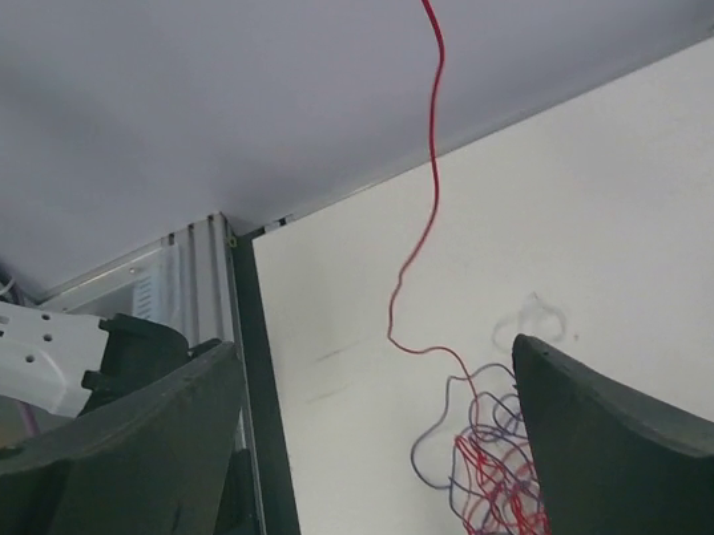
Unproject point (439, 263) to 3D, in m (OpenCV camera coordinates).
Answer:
(0.085, -0.004, 0.531)

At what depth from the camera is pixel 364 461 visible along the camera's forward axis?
0.428 meters

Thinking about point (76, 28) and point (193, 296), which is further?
point (193, 296)

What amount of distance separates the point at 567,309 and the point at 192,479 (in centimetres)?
40.5

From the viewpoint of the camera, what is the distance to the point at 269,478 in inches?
17.70

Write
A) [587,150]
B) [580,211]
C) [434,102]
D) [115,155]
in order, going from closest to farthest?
[580,211], [587,150], [115,155], [434,102]

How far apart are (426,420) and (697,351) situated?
0.730 feet

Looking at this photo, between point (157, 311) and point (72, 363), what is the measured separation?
26.5cm

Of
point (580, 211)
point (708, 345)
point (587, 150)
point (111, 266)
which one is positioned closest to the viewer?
point (708, 345)

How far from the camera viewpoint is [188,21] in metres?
0.540

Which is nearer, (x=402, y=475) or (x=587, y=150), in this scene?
(x=402, y=475)

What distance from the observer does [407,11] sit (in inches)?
22.90

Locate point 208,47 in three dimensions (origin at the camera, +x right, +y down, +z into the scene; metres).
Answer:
(-0.156, -0.231, 0.561)

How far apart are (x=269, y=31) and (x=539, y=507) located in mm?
521

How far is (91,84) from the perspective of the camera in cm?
56.0

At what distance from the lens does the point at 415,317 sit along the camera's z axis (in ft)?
1.639

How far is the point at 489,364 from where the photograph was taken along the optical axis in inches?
17.41

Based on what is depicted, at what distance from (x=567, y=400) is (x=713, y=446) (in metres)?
0.037

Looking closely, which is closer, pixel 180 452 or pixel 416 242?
pixel 180 452

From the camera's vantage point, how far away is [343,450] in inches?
17.34

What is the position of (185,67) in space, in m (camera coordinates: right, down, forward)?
(-0.182, -0.213, 0.570)

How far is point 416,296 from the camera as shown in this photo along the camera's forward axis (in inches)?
20.28

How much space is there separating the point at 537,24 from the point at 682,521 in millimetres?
677
